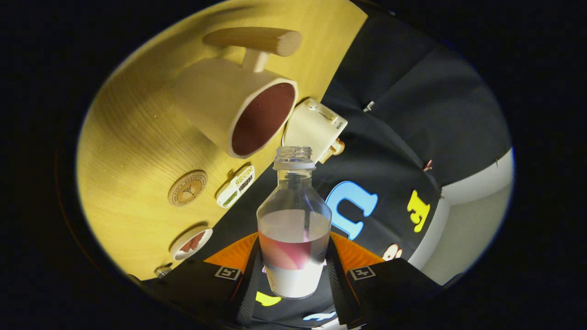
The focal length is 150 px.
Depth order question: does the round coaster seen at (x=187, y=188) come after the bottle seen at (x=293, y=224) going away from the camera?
yes

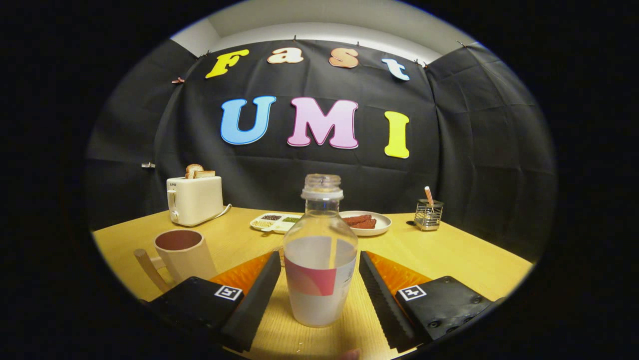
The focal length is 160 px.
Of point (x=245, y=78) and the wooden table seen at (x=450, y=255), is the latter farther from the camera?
no

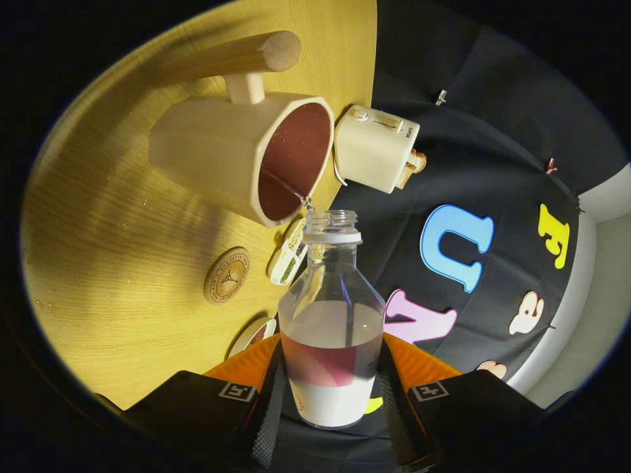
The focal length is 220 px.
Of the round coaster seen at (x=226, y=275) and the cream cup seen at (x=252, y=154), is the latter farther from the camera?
no

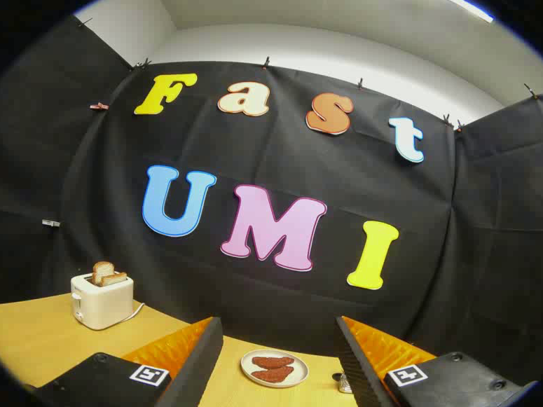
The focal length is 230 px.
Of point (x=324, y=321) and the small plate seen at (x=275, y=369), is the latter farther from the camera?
no

